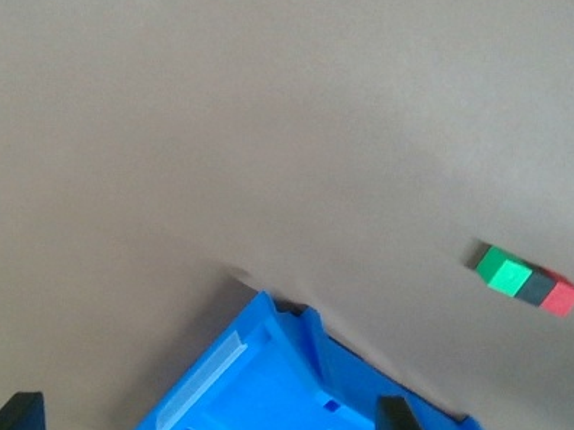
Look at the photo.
| measured depth of the point at (22, 235) (mm) | 544 |
| proximity winner the point at (542, 51) vs the point at (371, 303) | point at (542, 51) |
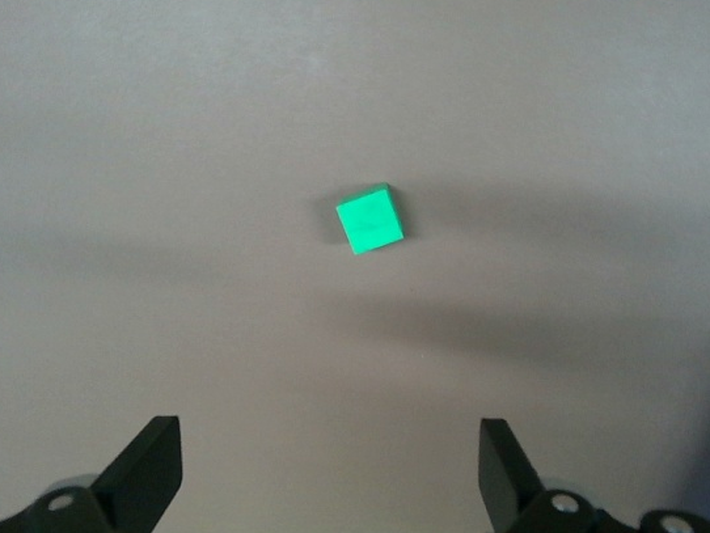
| measured depth of the point at (706, 108) (mm) | 301 |
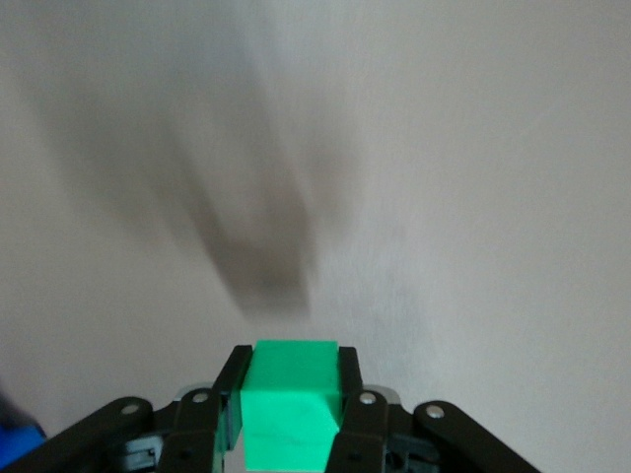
| measured depth of the point at (243, 111) (mm) | 173 |
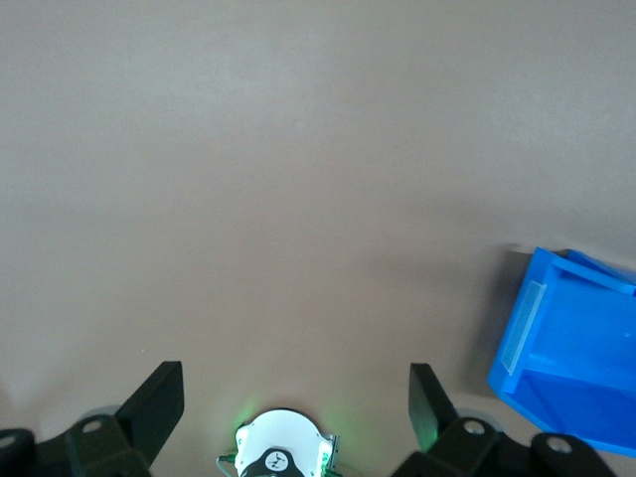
| measured depth of the point at (45, 228) (mm) | 664 |
